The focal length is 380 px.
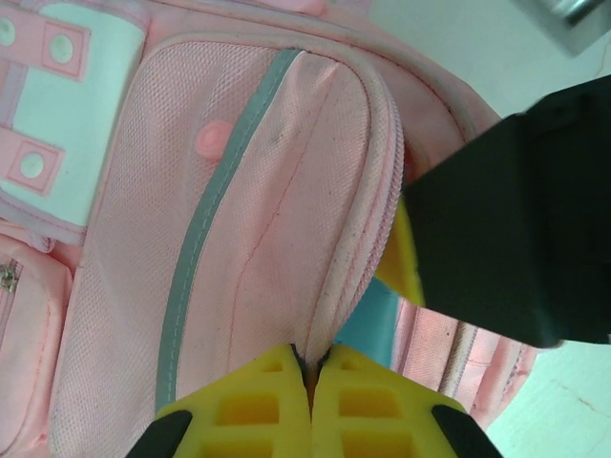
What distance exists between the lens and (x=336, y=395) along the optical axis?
0.223ft

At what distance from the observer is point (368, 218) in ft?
0.29

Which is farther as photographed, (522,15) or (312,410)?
(522,15)

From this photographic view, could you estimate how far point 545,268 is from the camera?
0.09m

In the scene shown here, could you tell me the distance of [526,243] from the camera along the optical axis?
90 millimetres

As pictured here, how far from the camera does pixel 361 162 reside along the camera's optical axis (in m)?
0.09

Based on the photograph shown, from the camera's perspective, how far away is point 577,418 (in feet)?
0.93

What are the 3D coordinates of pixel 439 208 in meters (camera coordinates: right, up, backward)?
(0.037, 0.006, -0.104)

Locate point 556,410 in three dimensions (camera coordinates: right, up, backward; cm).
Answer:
(19.1, -14.0, -28.4)

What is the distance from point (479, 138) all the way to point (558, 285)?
4.1cm

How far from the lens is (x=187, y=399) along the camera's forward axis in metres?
0.07

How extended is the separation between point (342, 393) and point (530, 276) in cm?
5.5

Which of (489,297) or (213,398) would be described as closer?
(213,398)

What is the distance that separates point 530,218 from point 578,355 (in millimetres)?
267

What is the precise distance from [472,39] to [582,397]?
0.29 metres

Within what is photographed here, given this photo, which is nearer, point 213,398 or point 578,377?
point 213,398

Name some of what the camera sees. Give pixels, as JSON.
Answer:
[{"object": "student bag", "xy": [267, 218]}]

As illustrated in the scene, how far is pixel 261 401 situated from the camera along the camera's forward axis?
71 millimetres
